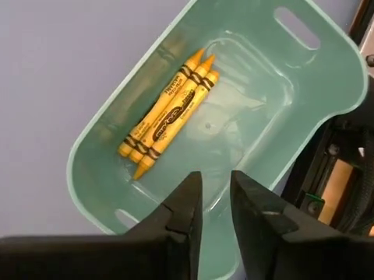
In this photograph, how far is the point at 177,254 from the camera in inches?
1.93

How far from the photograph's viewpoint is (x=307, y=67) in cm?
16.3

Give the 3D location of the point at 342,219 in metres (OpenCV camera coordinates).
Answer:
(0.122, 0.063, 0.194)

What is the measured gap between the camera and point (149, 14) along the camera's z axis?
0.17m

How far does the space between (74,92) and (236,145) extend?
119 mm

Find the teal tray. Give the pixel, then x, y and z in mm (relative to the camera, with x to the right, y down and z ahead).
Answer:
[212, 124], at (18, -11, 184)

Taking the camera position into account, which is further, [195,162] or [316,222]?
[195,162]

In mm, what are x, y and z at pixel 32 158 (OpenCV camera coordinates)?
(-105, 13, 175)

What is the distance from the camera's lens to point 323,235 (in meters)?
0.05

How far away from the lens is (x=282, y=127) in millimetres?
180

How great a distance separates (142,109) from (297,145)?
0.345ft

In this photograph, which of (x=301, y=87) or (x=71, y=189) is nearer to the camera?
(x=71, y=189)

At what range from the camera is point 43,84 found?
6.77 inches

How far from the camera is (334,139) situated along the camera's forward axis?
178 millimetres

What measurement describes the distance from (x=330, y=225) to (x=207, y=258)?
119mm

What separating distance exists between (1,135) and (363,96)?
0.736 feet

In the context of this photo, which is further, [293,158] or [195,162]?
[195,162]

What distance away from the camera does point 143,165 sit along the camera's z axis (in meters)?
0.18
